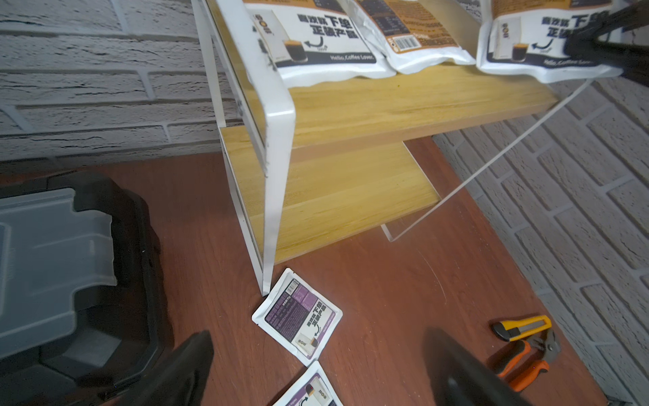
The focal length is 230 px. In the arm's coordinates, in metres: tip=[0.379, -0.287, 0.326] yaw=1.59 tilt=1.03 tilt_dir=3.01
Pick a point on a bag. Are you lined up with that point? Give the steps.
Bag: at (526, 28)
Spot straight below the gripper: (272, 351)
Error right in the picture ~ 0.175 m
Error up in the picture ~ 0.226 m
Picture right, in the arm's axes = (cos(yaw), sin(yaw)) = (cos(1.59), sin(1.59)) = (-0.019, 1.000)
Picture up, in the arm's axes = (-sin(yaw), cos(yaw)) = (-1.000, -0.019)
Move = error right * picture right + error up * picture up = 0.175 * (-0.019, 1.000) + 0.226 * (-1.000, -0.019) = (-0.229, 0.171) m
Target = tip + move = (0.379, -0.287) + (-0.229, 0.171) = (0.150, -0.116) m
Distance to move = sqrt((-0.229)**2 + 0.171**2) = 0.286 m
Lined up (within 0.02 m)? 0.286 >= 0.02, so no
